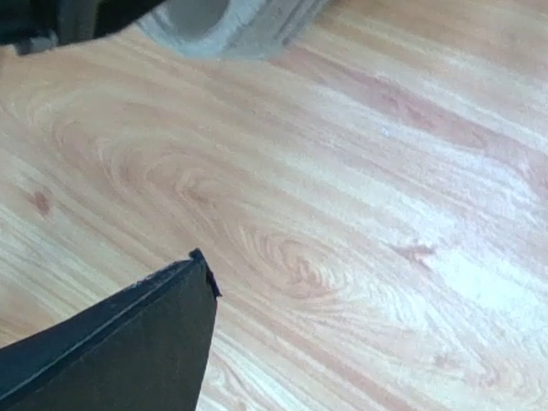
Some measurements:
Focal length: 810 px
The camera is separated from pixel (x=19, y=157) by 55.3cm.
Of pixel (x=445, y=392) and pixel (x=202, y=394), the more remote from the camera is pixel (x=202, y=394).
Pixel (x=87, y=331) is at a depth of 11.6cm.
From the viewpoint of this photo, pixel (x=50, y=81) is 52.7cm away.
In this image, the depth of pixel (x=275, y=60) is roughly 42.4cm.
In this image, the depth of pixel (x=410, y=406) is roughly 40.0cm.
The direct distance between pixel (x=19, y=157) and pixel (x=50, y=81) works out to 5.8cm.
